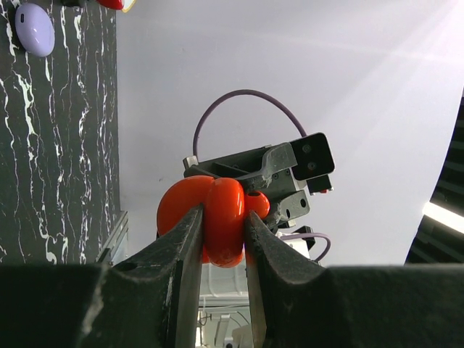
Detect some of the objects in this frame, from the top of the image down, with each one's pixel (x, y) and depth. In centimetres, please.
1. purple computer mouse: [35, 30], 28.1 cm
2. black plastic object: [312, 153], 28.1 cm
3. black plastic object: [322, 183], 29.1 cm
4. red object: [189, 192], 15.2 cm
5. red object: [224, 215], 13.1 cm
6. black plastic object: [310, 242], 48.1 cm

